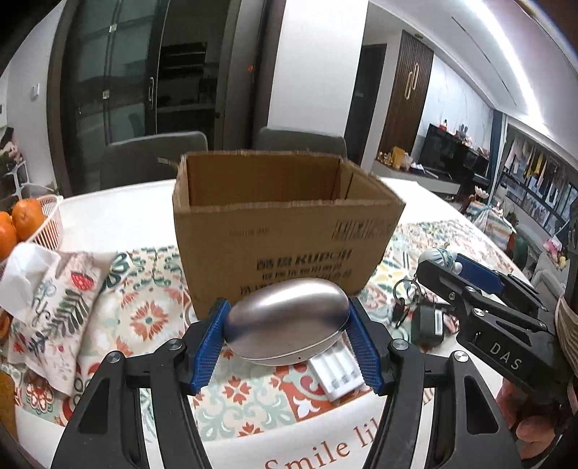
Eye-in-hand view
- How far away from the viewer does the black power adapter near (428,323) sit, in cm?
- Somewhere near 23.4 centimeters.
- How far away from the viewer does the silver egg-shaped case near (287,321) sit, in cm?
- Somewhere near 9.0 centimeters.
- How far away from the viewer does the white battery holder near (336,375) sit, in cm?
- Somewhere near 19.7 centimeters.
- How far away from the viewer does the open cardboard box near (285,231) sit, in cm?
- Somewhere near 18.1 centimeters.
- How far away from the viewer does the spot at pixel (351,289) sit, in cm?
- Somewhere near 28.8 centimeters.
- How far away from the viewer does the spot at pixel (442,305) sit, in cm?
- Somewhere near 26.0 centimeters.
